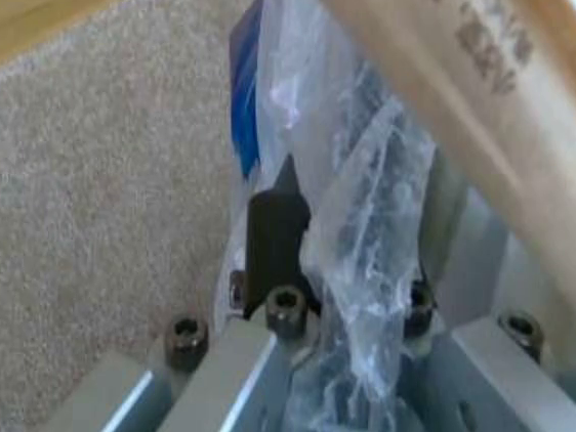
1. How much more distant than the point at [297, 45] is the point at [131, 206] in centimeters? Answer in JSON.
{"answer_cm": 28.8}
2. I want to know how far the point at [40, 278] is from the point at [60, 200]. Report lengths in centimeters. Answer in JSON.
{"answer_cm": 5.2}
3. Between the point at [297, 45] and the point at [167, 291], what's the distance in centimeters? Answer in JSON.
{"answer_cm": 30.7}
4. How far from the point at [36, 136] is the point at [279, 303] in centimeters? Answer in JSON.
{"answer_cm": 37.4}
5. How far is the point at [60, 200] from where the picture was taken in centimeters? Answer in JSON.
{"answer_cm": 40.2}
